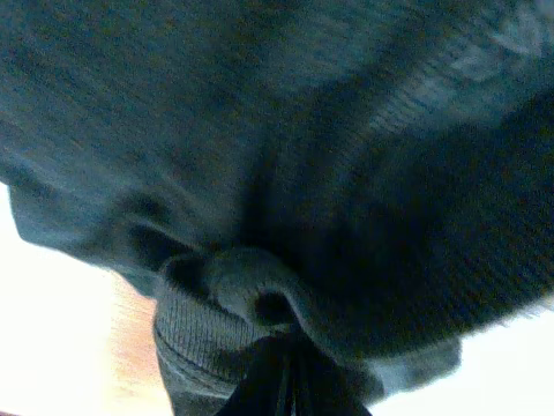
Looking through the wrist camera, the vertical separation between the gripper's forward line and the dark cloth at x=406, y=142 is 1.6 inches up.
The side offset from the fingertips to the dark cloth at x=406, y=142 works out to 1.4 inches to the right.
